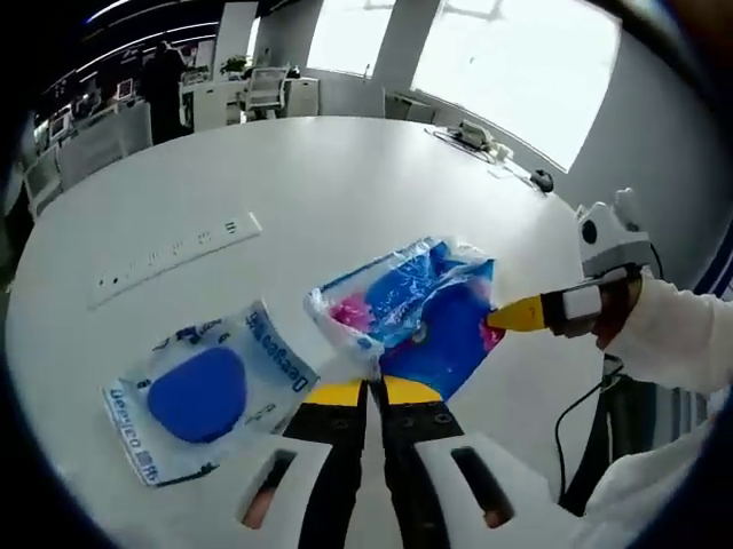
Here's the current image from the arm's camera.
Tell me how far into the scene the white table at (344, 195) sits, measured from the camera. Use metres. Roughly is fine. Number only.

0.42

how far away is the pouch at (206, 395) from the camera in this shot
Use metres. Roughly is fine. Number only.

0.15

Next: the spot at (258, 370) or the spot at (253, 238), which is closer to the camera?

spot at (258, 370)

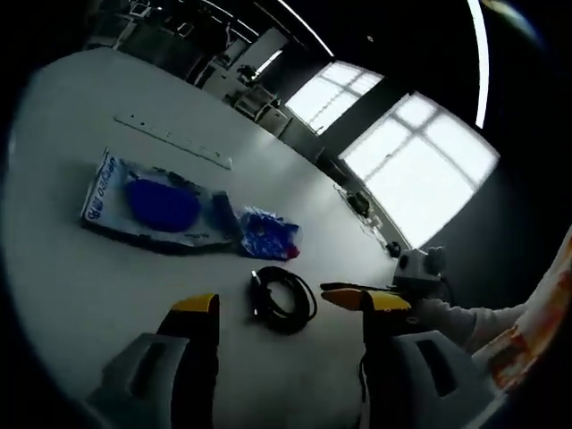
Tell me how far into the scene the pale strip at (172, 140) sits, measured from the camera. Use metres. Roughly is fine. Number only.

0.30

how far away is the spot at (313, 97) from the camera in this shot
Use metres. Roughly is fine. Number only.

3.50

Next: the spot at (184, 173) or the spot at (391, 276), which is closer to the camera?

spot at (184, 173)

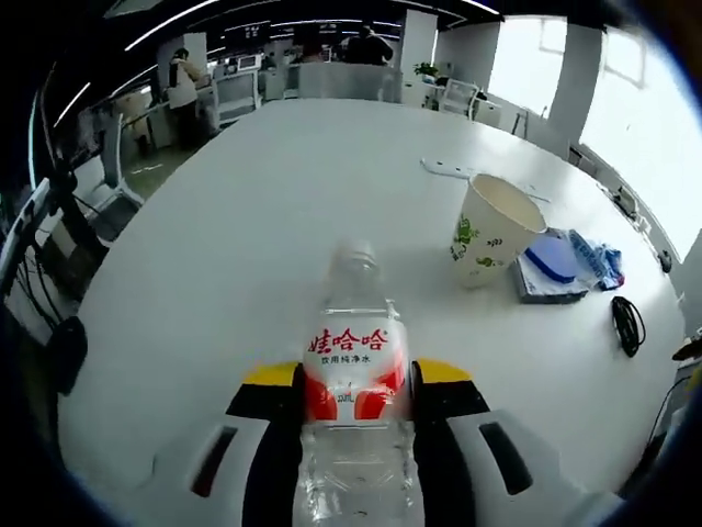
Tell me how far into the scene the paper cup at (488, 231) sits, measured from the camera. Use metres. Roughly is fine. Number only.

0.14

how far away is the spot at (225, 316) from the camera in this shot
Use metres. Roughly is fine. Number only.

0.15

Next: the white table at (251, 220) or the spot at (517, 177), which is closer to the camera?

white table at (251, 220)

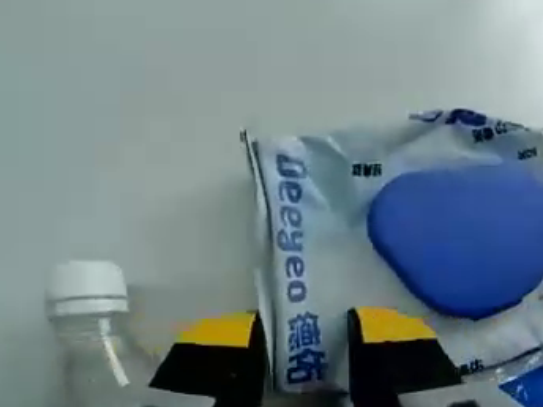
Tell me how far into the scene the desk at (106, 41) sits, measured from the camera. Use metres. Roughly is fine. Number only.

0.18

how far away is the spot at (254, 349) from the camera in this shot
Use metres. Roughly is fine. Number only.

0.10

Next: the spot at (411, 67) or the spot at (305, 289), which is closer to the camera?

spot at (305, 289)

